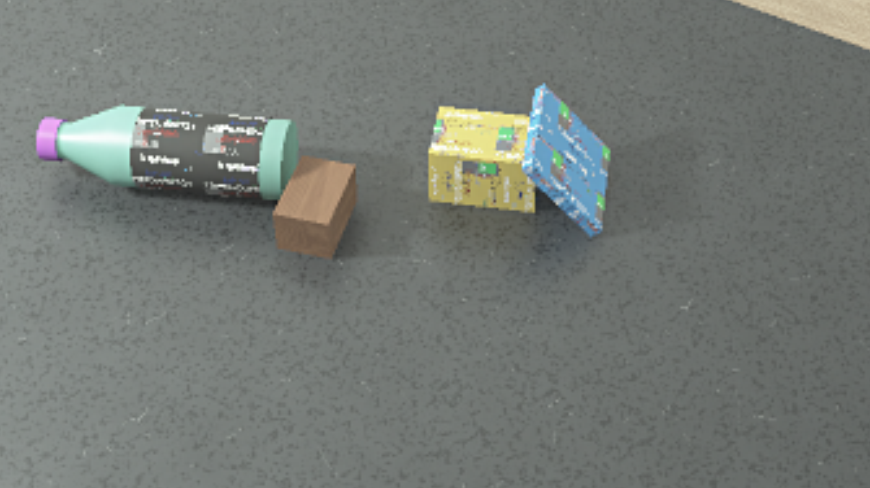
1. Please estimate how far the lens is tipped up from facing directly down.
42°
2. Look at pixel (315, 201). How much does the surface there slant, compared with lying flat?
0°
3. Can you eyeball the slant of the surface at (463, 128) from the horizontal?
0°
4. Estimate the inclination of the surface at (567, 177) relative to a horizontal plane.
48°
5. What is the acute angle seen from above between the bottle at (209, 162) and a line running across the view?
7°
